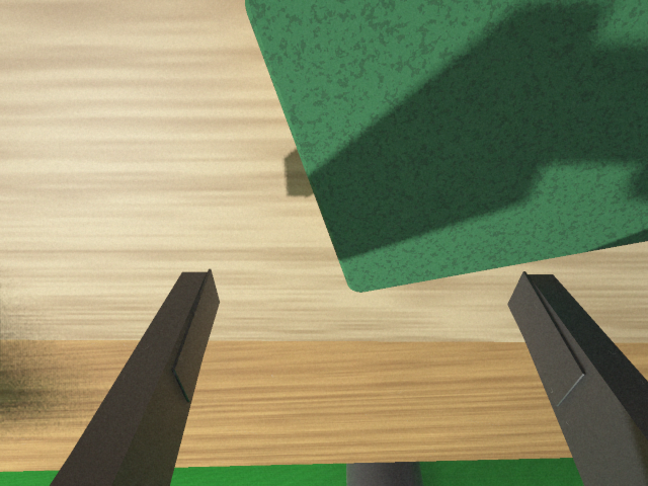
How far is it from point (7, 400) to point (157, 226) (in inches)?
7.18

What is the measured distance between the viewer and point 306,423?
227mm

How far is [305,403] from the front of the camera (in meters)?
0.21

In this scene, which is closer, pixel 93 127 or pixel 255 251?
pixel 93 127

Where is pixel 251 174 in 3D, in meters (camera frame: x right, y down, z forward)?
(-0.022, -0.021, 0.112)

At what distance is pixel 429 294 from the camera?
0.479 feet

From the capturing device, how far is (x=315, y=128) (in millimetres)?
69

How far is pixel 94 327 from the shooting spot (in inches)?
6.49

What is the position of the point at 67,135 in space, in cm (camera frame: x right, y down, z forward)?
(-7.3, -3.1, 10.5)

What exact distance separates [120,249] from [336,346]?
0.327 ft

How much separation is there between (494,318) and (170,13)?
0.15 meters

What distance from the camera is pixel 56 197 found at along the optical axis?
0.12 meters

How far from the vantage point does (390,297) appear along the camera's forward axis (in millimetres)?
148

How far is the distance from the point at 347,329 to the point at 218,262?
64 millimetres

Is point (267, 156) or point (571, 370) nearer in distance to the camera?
point (571, 370)

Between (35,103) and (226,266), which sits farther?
(226,266)

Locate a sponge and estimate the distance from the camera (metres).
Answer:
[464,128], 0.068 metres

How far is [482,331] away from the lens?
162 mm
